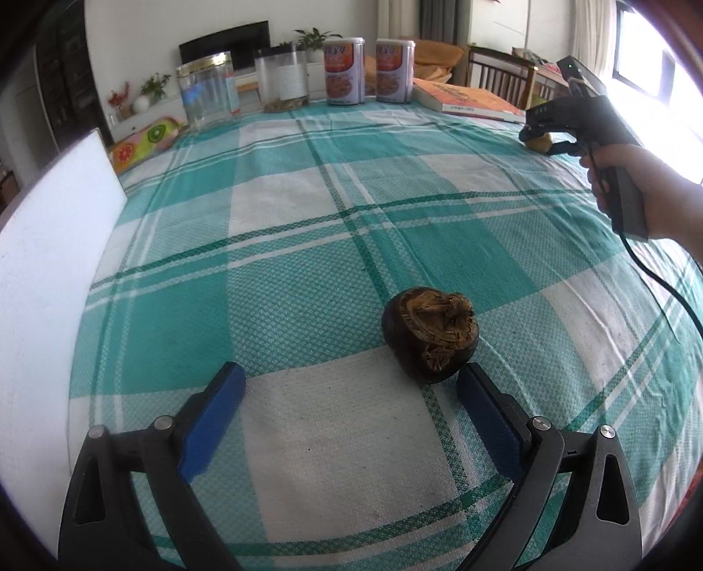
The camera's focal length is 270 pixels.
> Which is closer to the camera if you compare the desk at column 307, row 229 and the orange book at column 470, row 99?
The desk.
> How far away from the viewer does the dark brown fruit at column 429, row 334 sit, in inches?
3.9 inches.
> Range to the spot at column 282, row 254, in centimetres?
15.8 centimetres.
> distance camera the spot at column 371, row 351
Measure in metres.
0.119 metres.
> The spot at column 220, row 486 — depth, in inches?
3.2 inches.
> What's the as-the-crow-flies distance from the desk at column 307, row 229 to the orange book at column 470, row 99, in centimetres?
42.7 centimetres.
